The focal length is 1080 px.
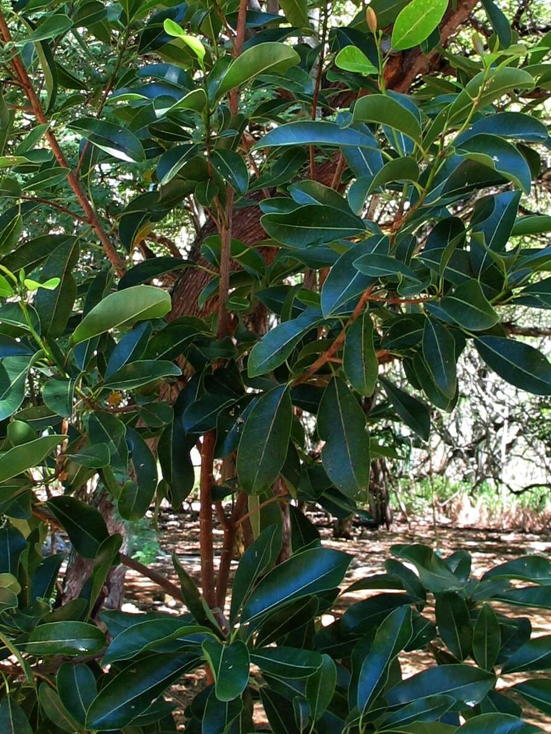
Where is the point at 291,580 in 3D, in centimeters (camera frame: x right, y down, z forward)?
(2, 24, 128)

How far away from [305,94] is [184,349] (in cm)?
40

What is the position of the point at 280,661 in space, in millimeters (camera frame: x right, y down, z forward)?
(4, 318, 1220)

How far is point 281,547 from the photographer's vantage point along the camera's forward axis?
1444 millimetres

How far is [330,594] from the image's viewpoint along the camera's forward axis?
137 centimetres

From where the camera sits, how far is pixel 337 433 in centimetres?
133

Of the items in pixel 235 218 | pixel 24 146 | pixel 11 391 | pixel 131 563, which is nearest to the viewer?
pixel 11 391

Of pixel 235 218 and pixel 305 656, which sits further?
pixel 235 218

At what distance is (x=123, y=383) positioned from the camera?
48.5 inches

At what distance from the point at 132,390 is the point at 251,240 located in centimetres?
159

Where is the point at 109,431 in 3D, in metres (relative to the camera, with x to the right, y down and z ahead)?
(-0.19, 0.07, 1.24)

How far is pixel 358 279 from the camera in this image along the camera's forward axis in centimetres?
114

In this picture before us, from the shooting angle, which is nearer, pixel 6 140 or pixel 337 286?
pixel 337 286

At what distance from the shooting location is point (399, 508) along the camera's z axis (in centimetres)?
1194

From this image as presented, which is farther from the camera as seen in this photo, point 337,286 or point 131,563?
point 131,563

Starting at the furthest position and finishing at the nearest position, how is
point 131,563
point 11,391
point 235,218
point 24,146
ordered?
point 235,218 > point 131,563 > point 24,146 > point 11,391

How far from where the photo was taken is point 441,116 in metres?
1.09

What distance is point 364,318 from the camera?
124 centimetres

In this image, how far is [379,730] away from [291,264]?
0.67 metres

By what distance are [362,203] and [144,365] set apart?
0.32 meters

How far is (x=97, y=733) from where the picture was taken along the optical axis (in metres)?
1.32

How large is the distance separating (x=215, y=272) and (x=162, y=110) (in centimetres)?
34
